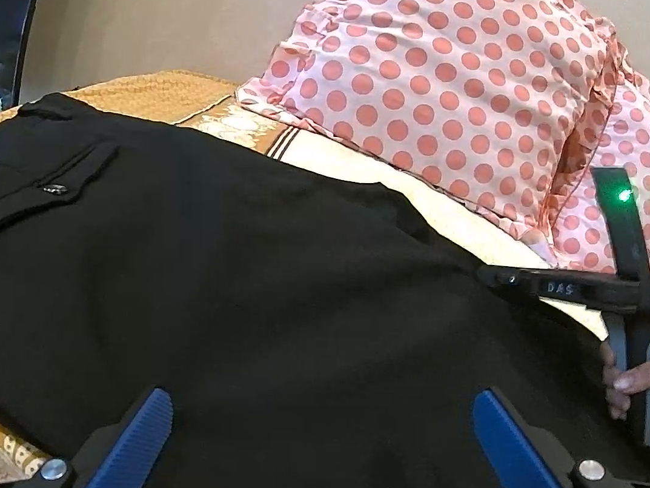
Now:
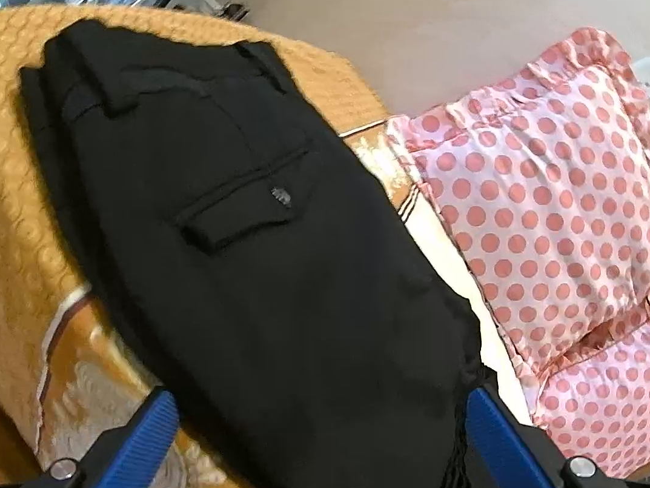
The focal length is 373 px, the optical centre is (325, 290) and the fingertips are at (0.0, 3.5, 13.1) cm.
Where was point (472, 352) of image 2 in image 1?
[418, 229]
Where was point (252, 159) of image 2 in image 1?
[26, 177]
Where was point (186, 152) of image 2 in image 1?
out of view
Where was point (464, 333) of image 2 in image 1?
[393, 214]
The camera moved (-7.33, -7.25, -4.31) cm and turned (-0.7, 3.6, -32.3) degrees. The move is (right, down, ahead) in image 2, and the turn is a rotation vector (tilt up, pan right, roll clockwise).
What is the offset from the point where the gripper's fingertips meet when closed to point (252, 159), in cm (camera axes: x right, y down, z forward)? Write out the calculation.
Match in image 1: (26, 177)
Lens distortion: too large to triangulate
Depth ≈ 17.0 cm
Right of the camera ≈ -3.5 cm
Down from the camera ≈ -6.3 cm
Offset = (right, down, depth) - fingertips = (-3.5, -6.3, 17.0) - (0.0, 3.5, 13.1) = (-3.5, -9.8, 3.9) cm
Would closing now pinch that exact spot? no
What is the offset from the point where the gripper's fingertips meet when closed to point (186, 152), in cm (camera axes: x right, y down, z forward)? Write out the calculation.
Match in image 1: out of view, so can't triangulate
Depth ≈ 13.1 cm
Right of the camera ≈ -5.4 cm
Down from the camera ≈ -5.4 cm
Offset = (right, down, depth) - fingertips = (-5.4, -5.4, 13.1) - (0.0, 3.5, 13.1) = (-5.4, -8.9, 0.0) cm
Would closing now pinch that exact spot? no
